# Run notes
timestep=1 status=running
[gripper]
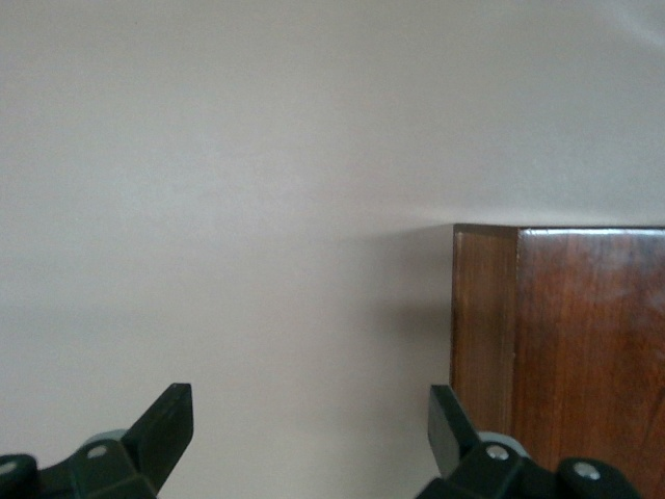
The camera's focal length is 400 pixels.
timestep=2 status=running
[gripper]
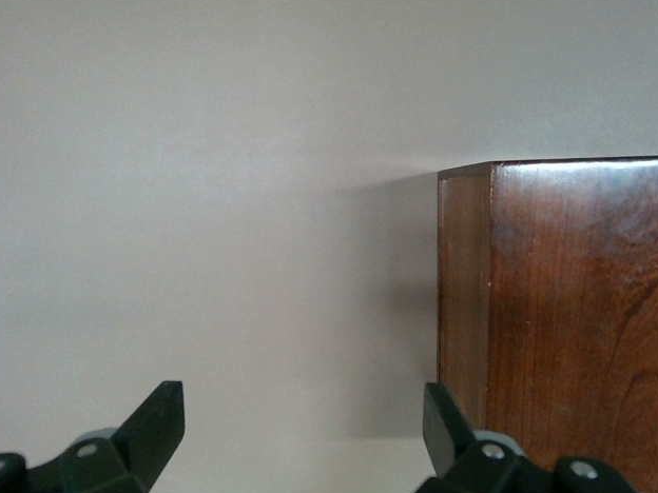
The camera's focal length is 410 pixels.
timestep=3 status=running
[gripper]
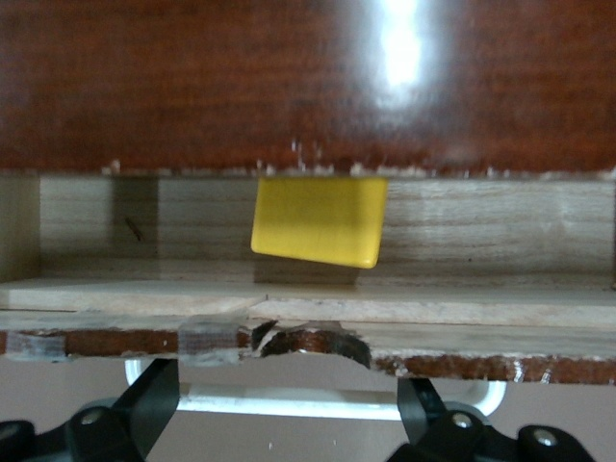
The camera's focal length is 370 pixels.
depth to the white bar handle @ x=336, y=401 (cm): 20
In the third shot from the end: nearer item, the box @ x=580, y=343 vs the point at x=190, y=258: box @ x=580, y=343
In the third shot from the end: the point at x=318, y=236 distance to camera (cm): 57
